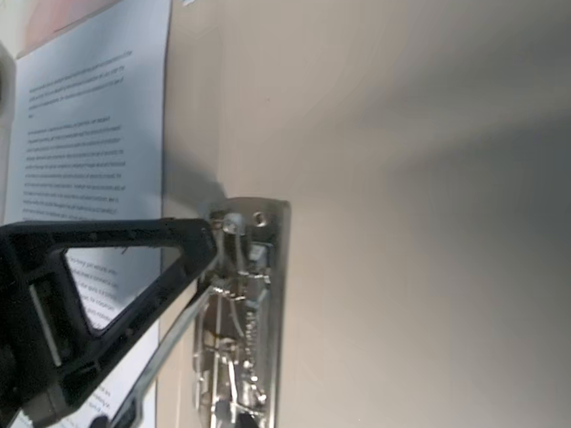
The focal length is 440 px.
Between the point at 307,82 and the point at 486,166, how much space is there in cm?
6.4

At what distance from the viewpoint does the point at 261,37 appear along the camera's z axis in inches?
7.21

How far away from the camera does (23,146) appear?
317 mm

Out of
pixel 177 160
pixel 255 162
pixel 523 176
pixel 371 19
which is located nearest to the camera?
pixel 523 176

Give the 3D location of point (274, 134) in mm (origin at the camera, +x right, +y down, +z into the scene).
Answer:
(-6, -29, 178)

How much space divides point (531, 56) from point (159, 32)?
16.0cm

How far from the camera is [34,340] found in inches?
5.17

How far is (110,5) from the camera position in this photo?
0.822 feet

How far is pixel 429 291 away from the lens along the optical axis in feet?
0.483

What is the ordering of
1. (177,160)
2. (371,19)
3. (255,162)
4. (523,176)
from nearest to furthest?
(523,176) → (371,19) → (255,162) → (177,160)

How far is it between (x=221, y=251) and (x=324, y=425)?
0.070m

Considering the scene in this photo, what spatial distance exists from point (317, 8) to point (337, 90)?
0.032 meters

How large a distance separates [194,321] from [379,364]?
3.15 inches

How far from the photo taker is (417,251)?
149 mm

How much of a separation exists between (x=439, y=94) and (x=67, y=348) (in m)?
0.141

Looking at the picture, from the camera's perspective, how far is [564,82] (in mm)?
132

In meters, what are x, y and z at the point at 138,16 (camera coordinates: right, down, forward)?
(-0.082, -0.104, 0.231)

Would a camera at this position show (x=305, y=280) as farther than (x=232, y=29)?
No

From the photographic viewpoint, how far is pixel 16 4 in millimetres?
337

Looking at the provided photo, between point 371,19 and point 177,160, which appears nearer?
point 371,19

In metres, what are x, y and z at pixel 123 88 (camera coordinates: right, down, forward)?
(-0.091, -0.067, 0.235)

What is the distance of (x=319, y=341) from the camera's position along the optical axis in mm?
166

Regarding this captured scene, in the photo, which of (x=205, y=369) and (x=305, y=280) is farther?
(x=205, y=369)
